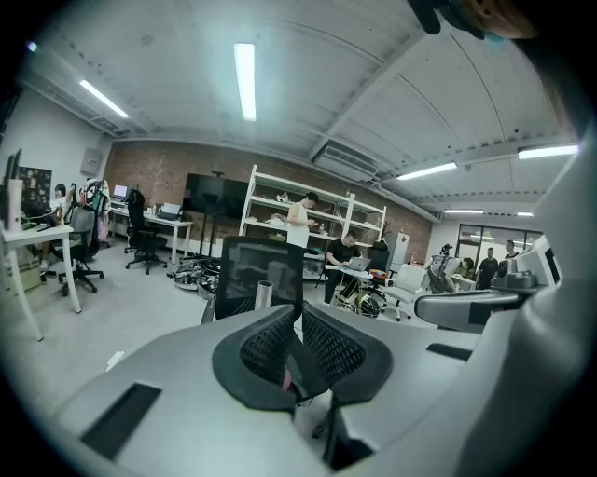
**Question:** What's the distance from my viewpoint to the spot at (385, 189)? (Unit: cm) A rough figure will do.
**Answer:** about 365 cm

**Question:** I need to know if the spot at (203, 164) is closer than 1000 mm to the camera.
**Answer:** no

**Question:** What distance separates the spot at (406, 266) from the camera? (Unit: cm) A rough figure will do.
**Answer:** about 240 cm

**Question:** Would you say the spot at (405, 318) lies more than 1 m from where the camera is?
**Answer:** yes

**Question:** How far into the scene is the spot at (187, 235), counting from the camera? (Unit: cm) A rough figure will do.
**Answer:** about 261 cm

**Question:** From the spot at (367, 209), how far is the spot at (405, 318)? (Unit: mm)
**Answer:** about 2571 mm

